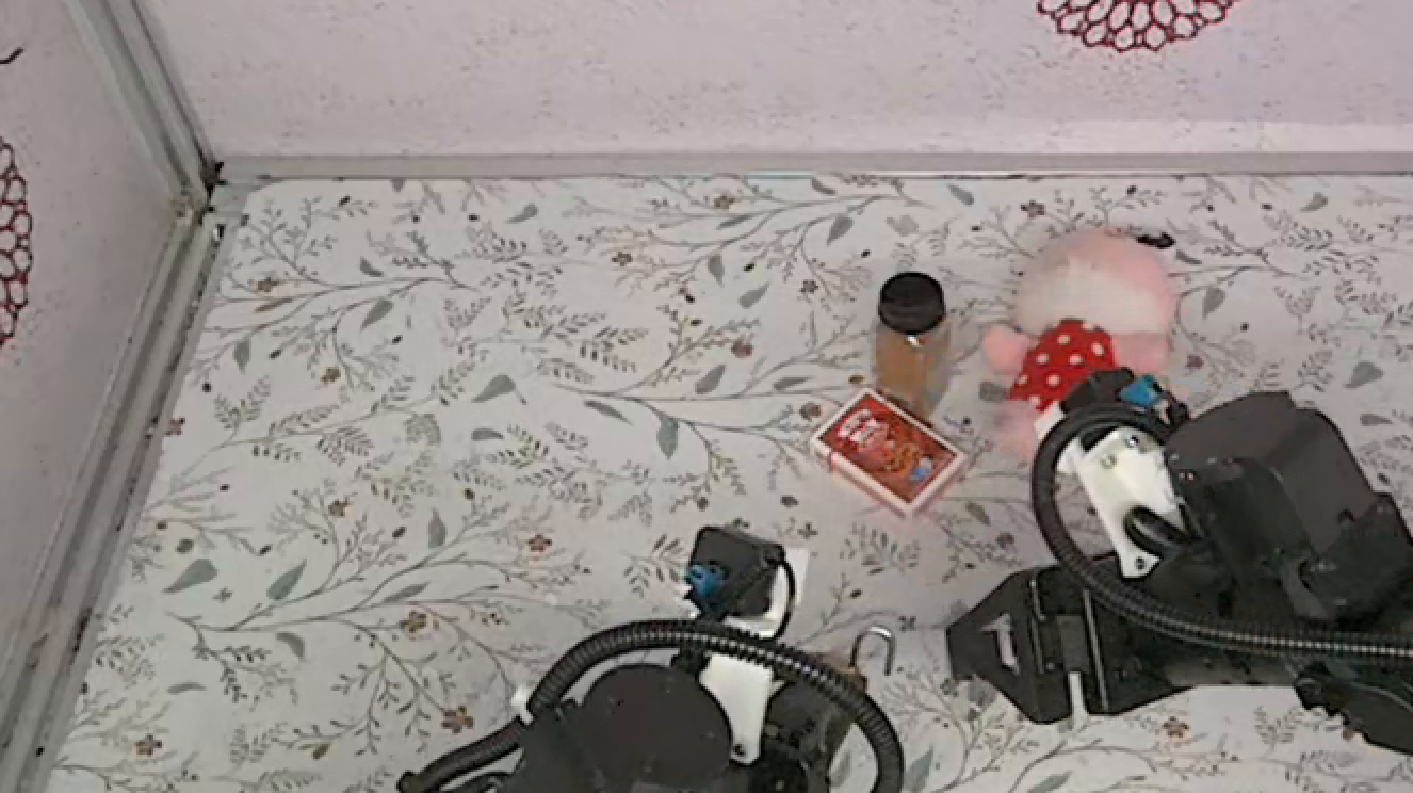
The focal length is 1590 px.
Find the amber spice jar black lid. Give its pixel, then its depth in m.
(911, 329), 1.023 m
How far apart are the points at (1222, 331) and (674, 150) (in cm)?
45.4
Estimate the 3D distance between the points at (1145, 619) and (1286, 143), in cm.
77.5
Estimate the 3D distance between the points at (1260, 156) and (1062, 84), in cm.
17.9
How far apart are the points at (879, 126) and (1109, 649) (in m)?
0.654
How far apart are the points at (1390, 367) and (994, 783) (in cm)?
42.7
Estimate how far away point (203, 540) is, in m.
1.021
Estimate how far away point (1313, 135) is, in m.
1.279
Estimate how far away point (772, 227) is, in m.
1.202
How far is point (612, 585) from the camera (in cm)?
100.6
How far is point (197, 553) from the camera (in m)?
1.018
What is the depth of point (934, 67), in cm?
122.5
